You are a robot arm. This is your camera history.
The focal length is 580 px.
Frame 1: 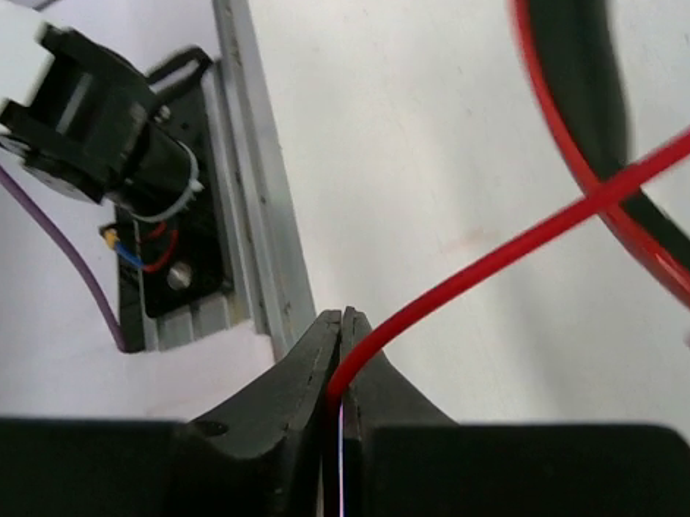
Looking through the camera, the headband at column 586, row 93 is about 113 mm away.
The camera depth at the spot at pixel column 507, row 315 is 315 mm.
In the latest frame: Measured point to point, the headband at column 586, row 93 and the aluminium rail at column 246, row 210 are 336 mm apart.
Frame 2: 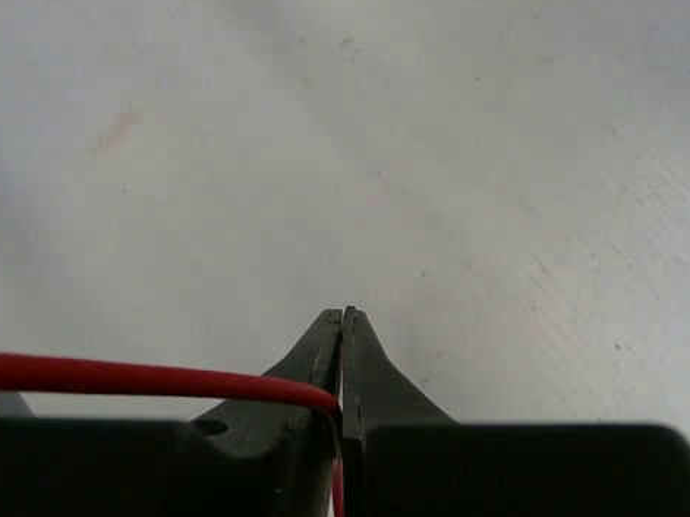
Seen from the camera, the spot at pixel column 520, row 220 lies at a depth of 219 mm.
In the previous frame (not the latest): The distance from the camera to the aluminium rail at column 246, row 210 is 427 mm.
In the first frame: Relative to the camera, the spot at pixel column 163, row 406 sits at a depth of 389 mm.
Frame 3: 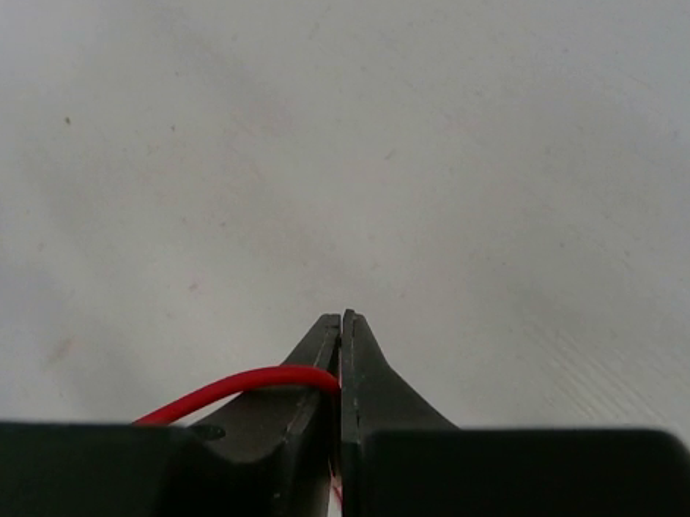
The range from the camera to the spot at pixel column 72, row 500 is 31 mm.
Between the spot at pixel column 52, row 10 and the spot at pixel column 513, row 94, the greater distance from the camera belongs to the spot at pixel column 52, row 10.
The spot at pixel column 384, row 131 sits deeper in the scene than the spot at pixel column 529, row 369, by 72 mm.
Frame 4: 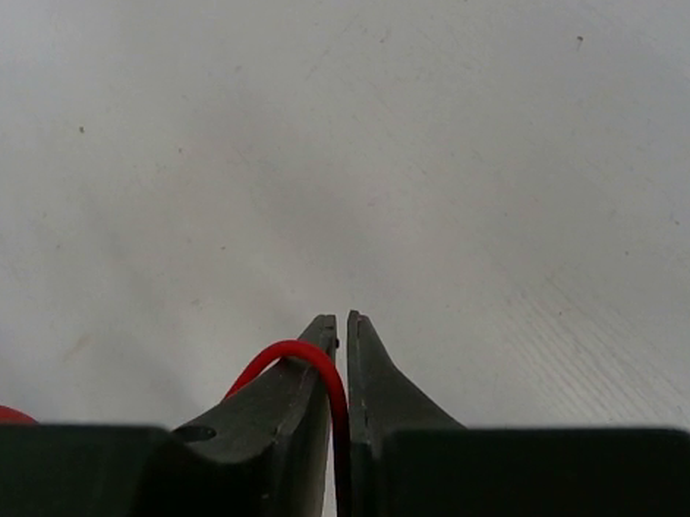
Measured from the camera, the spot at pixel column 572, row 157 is 368 mm away.
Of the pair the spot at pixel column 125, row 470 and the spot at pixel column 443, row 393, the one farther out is the spot at pixel column 443, row 393.
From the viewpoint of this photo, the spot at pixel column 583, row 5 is 388 mm away.
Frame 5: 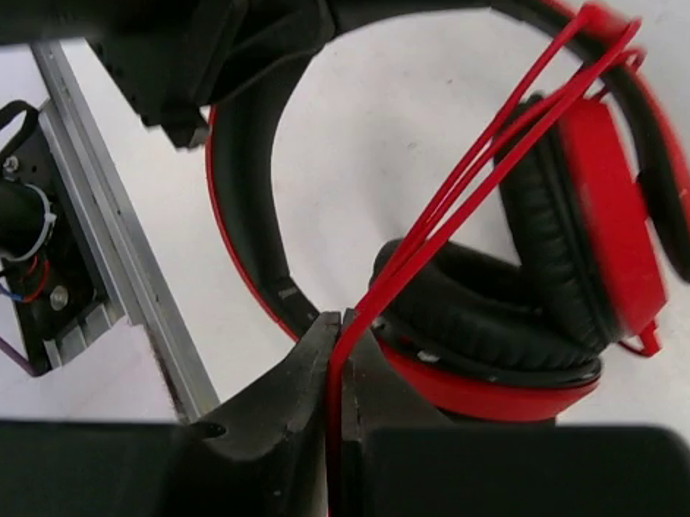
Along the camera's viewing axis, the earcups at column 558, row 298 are 184 mm out.
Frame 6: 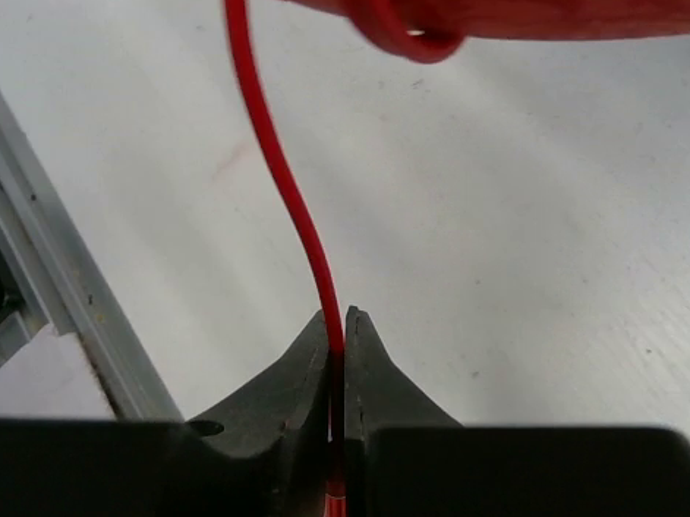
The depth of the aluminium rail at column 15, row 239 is 372 mm.
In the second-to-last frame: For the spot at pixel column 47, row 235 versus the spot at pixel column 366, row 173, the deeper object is the spot at pixel column 47, row 235.
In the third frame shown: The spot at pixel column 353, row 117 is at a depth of 371 mm.
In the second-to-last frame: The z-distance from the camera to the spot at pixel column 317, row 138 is 390 mm.
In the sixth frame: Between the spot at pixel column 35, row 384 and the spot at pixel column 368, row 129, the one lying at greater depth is the spot at pixel column 35, row 384.
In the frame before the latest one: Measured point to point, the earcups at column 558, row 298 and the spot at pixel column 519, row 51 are 204 mm apart.
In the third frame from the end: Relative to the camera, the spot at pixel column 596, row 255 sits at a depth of 350 mm.
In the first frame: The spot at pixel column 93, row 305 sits 449 mm from the camera.
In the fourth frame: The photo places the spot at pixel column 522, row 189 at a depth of 374 mm.
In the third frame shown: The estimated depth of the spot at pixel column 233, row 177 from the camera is 390 mm.
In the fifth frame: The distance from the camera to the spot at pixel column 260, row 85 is 225 mm.
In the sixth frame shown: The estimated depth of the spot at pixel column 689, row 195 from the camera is 235 mm.
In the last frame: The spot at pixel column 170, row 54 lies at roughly 348 mm from the camera.
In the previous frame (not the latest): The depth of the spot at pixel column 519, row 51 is 333 mm.
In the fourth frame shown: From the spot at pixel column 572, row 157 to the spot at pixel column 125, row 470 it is 381 mm.
